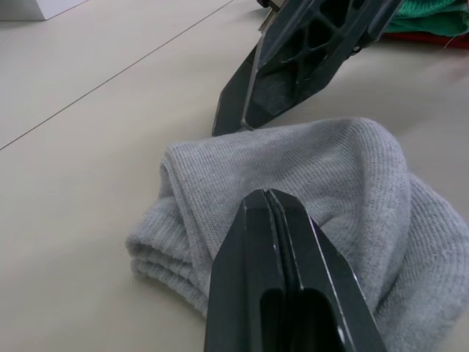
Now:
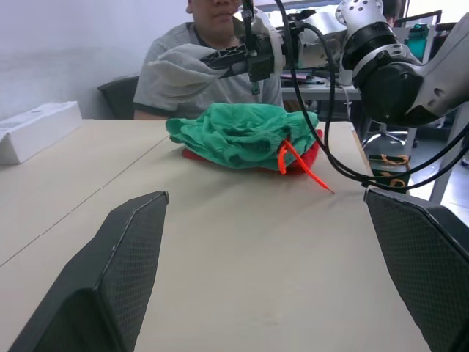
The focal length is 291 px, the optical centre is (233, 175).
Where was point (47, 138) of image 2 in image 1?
out of view
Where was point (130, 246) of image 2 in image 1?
on the gripper
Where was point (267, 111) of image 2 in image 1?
out of view
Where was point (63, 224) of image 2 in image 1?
[93, 97]
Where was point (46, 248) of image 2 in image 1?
[65, 129]
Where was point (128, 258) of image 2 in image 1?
on the gripper
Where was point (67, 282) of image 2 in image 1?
on the gripper
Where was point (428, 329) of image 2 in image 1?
on the gripper
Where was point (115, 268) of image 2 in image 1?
on the gripper
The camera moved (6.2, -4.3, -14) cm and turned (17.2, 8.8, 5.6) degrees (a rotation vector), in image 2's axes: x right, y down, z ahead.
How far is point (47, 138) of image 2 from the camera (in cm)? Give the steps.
Same point in image 1: out of view, so can't triangulate
Depth ≈ 63.7 cm
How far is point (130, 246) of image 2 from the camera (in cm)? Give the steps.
Same point in image 1: it moves with the camera, so can't triangulate
Depth ≈ 6.8 cm
